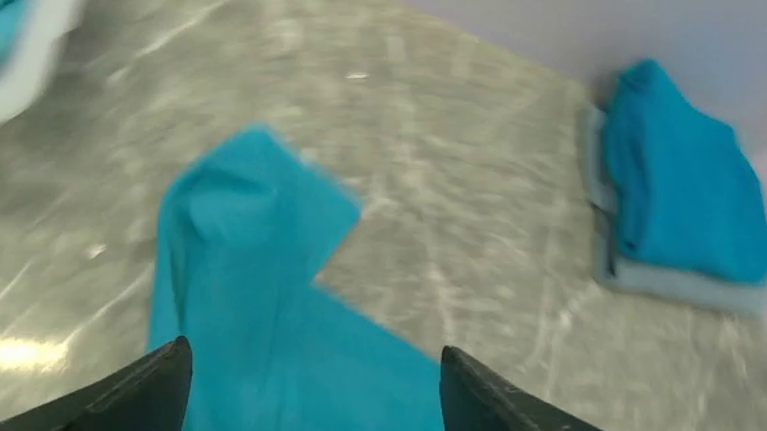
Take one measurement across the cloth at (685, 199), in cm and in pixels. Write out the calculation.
True span ≈ 19.8 cm
Edges: (666, 74), (697, 270)
Span in the image = sqrt((697 - 666)^2 + (270 - 74)^2) = 198 px
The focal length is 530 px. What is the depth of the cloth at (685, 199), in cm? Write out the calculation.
Distance = focal length * true span / span in the image = 530 * 19.8 / 198 = 53.0 cm
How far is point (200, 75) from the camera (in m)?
0.37
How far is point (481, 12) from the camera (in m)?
0.48
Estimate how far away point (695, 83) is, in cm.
57.0
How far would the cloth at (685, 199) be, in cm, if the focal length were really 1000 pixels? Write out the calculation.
Distance = focal length * true span / span in the image = 1000 * 19.8 / 198 = 100.0 cm
